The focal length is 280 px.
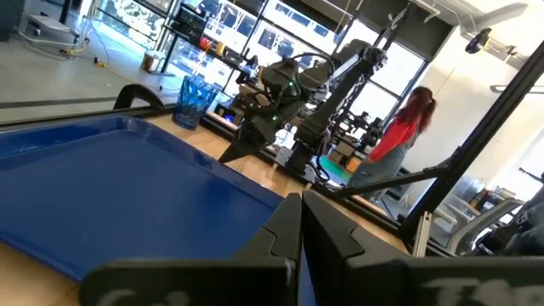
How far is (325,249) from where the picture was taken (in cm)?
7.3

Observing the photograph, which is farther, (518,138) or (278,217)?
(518,138)

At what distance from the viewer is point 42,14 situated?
3386 millimetres

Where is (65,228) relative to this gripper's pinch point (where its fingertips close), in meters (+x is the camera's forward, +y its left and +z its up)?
(0.167, 0.223, -0.054)

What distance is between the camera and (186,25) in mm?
4165

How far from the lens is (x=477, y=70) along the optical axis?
3.529 meters

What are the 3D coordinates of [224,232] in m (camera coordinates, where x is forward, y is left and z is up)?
(0.406, 0.074, -0.113)

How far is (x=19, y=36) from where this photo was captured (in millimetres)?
2917

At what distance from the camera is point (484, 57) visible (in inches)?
137.82

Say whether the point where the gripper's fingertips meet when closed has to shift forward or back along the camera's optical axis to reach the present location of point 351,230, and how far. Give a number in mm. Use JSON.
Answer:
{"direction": "back", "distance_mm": 38}

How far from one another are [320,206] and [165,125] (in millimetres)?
618

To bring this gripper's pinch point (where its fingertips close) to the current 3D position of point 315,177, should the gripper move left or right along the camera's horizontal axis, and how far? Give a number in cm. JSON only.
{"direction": "right", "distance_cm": 10.9}

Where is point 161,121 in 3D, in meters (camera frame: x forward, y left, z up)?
(0.651, 0.268, 0.080)

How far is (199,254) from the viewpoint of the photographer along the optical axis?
0.340m

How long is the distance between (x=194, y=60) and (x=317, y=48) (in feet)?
6.342

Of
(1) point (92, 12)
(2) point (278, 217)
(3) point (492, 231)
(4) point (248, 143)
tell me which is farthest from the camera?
(1) point (92, 12)

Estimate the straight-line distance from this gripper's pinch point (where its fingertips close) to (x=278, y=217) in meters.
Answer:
0.031

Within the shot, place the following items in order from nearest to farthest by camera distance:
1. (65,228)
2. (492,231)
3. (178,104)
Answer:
(65,228) → (178,104) → (492,231)

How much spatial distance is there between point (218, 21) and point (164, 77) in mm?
1228

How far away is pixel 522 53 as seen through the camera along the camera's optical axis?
10.928ft

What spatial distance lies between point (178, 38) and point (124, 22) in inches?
39.14

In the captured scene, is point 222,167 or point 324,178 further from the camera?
point 324,178

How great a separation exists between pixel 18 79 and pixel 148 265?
10.249 ft

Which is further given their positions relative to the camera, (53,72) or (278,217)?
(53,72)

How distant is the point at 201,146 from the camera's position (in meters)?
0.645

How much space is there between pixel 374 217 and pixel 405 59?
375.7cm

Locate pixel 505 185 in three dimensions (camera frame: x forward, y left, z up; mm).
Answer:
(3476, -2937, -380)
